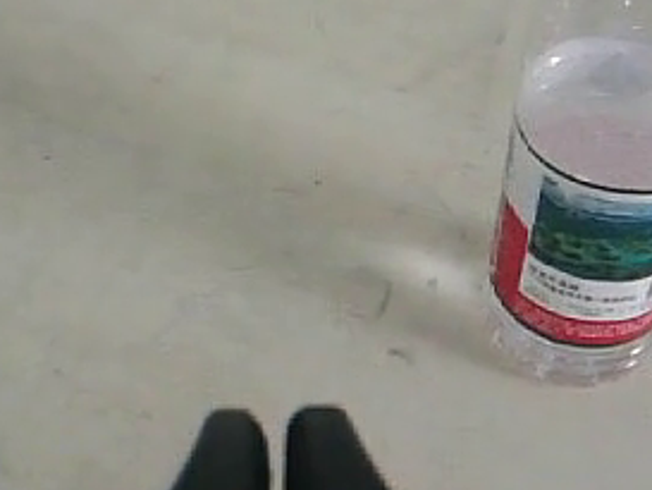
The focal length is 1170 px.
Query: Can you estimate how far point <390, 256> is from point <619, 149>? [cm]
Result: 15.9 centimetres
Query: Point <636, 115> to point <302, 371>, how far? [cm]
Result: 17.6 centimetres
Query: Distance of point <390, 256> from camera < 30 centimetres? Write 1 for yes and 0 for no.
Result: 0
